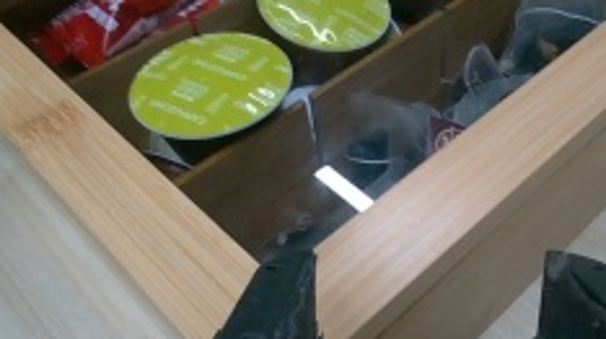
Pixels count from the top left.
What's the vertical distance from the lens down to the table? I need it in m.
0.20 m.
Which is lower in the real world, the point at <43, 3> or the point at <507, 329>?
The point at <507, 329>.
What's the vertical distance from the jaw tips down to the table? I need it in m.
0.10 m.
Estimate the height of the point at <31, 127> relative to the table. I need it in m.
0.09 m.
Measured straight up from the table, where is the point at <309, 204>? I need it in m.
0.03 m.
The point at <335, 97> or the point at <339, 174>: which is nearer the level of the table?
The point at <339, 174>.
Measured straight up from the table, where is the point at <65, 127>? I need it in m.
0.09 m.
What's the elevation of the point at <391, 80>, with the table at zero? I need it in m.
0.06 m.
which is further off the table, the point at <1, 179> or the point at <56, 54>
The point at <56, 54>.
